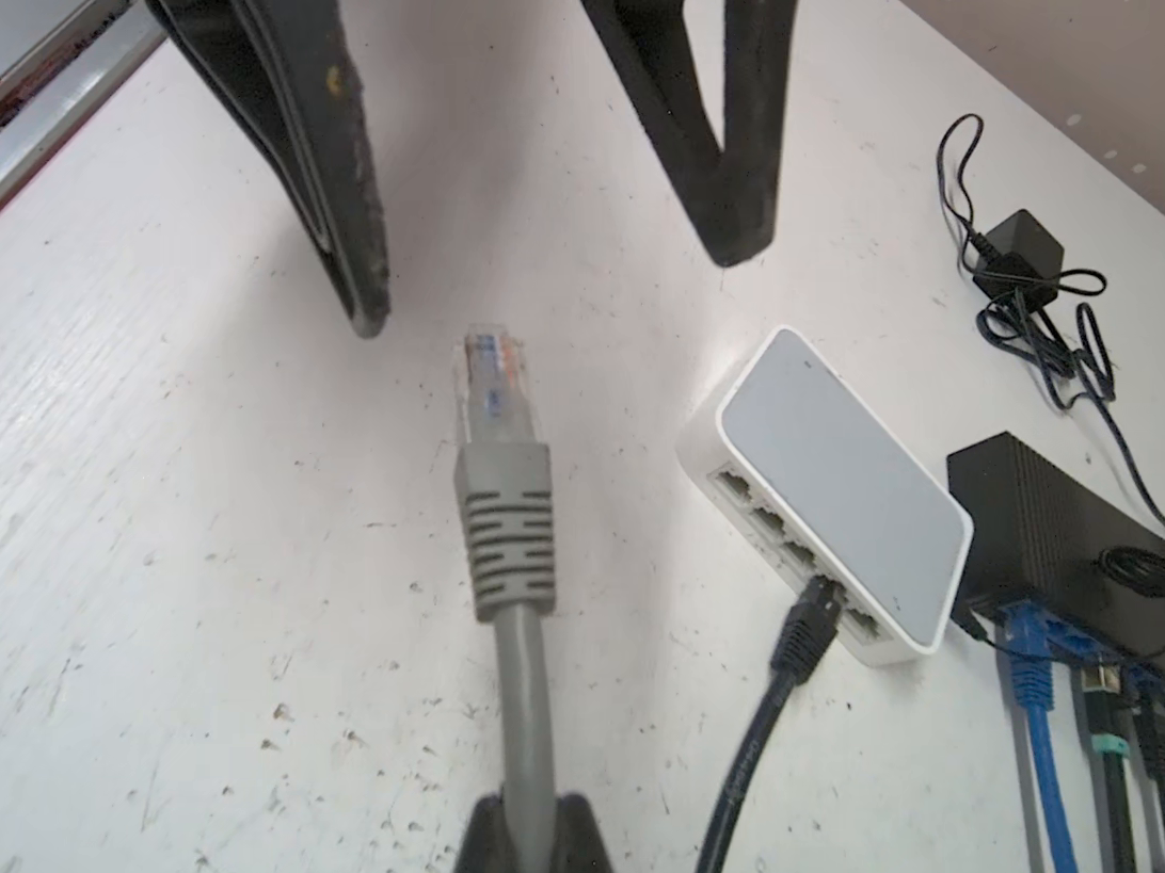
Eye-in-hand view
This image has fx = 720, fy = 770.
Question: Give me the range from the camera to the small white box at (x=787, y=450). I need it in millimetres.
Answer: 241 millimetres.

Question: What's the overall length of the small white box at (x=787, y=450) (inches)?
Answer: 4.2 inches.

